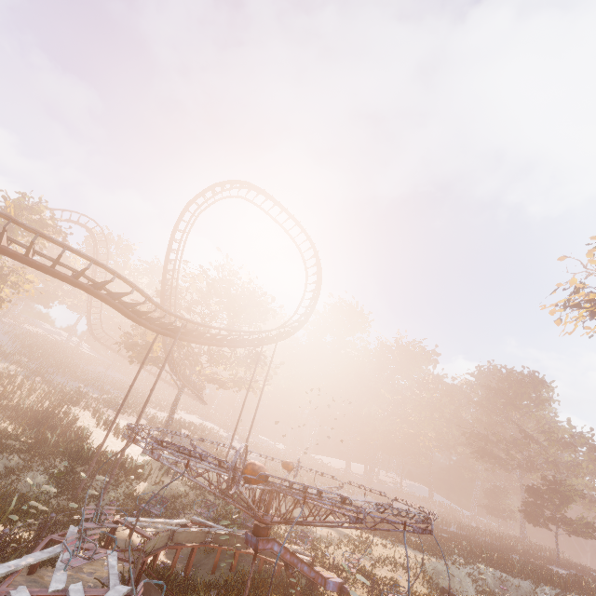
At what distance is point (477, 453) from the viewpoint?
48219 mm

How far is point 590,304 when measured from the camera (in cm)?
2406

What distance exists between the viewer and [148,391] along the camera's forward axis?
56781mm

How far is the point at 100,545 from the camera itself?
452 inches

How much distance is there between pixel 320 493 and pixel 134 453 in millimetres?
26053

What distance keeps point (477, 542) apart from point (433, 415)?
120 feet

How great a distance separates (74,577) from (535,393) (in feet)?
212

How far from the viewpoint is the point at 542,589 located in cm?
1977

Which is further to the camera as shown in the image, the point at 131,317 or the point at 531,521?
the point at 531,521

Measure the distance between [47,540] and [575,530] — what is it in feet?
169

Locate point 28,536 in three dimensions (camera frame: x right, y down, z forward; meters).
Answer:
(-9.25, 8.20, 10.23)

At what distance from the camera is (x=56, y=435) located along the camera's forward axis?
786 inches

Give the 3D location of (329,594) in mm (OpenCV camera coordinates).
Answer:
(1242, 11804, 11859)

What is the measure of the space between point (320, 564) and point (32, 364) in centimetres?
3825

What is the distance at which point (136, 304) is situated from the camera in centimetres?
1509

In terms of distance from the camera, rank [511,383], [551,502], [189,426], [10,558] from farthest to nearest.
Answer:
[511,383]
[189,426]
[551,502]
[10,558]

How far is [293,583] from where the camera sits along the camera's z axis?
33.3ft

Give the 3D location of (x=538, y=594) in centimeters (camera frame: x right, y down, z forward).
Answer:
(1576, 1942, 1952)

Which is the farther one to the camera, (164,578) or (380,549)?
(380,549)

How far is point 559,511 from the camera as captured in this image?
36312 mm

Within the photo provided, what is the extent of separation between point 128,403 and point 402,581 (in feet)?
113

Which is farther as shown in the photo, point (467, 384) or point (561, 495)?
point (467, 384)

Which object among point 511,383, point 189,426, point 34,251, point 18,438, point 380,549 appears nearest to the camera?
point 34,251
